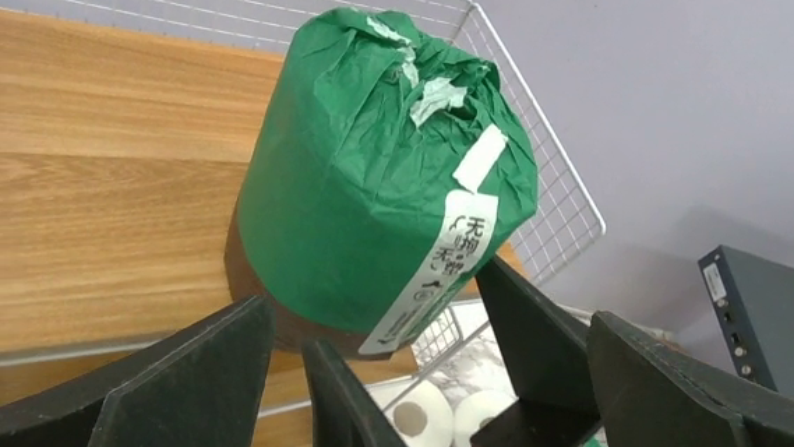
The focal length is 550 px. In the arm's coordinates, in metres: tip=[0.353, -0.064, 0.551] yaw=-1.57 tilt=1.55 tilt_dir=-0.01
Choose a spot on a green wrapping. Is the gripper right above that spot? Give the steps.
Green wrapping: pixel (380, 106)
Going straight down, the gripper lands at: (353, 396)
Error right in the picture ≈ -0.024 m (measured parallel to the ground, though from here the point appears right of the landing spot)
Error up in the picture ≈ 0.072 m
Picture right, in the arm's axes = (cos(yaw), sin(yaw)) = (cos(-1.57), sin(-1.57)) = (0.001, -1.000)
Picture up, in the arm's axes = (-sin(yaw), cos(yaw)) = (1.000, 0.001)
Move = error right × picture right + error up × picture up = -0.024 × (0.001, -1.000) + 0.072 × (1.000, 0.001) = (0.072, 0.024) m
New position = tip + move = (0.353, -0.064) + (0.072, 0.024) = (0.425, -0.040) m
Length of the move = √(0.072² + 0.024²) = 0.076 m
Lined up (within 0.02 m)? 0.076 ≥ 0.02, so no
